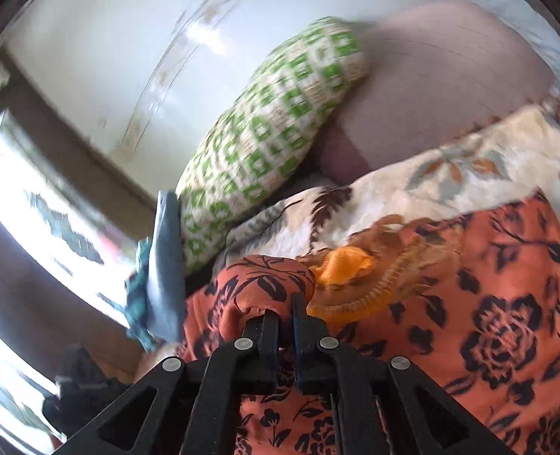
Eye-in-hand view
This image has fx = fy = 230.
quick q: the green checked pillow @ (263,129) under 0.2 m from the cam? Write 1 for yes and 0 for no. 0
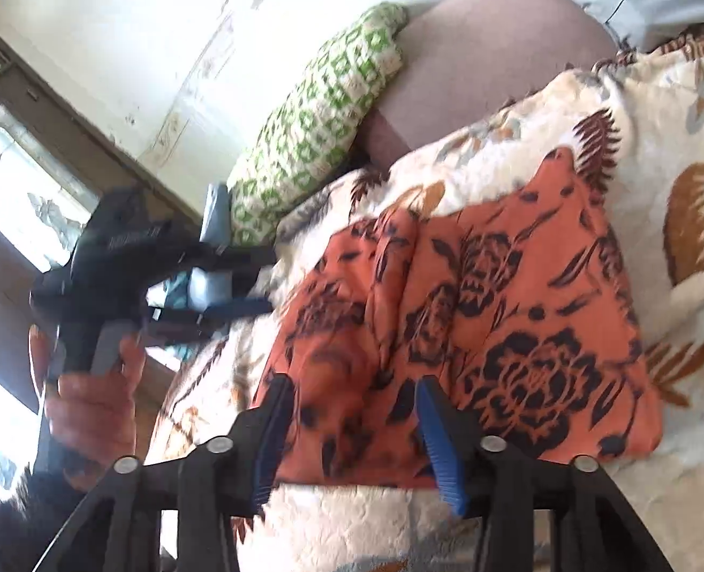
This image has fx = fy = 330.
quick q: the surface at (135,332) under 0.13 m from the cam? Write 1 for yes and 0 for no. 0
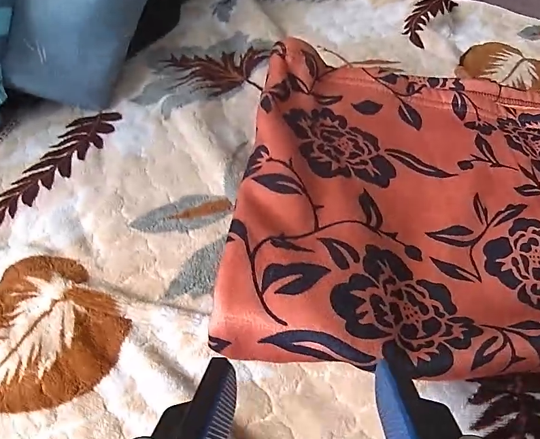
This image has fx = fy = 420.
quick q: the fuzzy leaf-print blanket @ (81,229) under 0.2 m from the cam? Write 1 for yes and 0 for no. 0
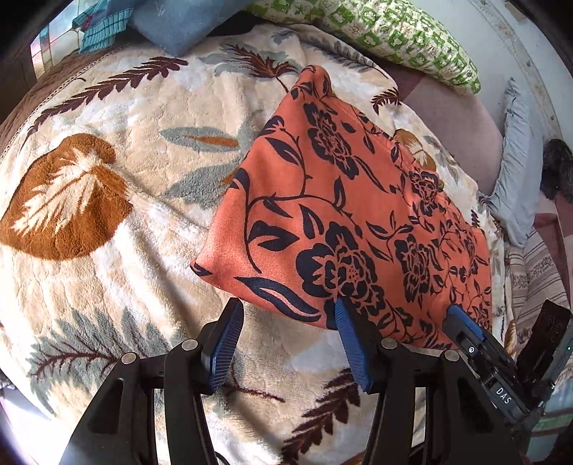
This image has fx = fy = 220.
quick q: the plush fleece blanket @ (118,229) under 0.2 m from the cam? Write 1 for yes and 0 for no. 1
